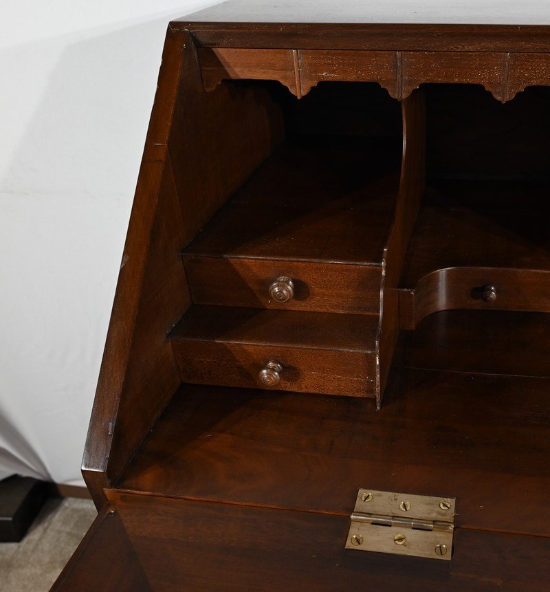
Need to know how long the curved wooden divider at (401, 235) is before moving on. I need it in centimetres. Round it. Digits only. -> 27
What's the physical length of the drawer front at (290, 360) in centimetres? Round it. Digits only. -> 16
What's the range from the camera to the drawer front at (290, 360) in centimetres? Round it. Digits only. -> 88
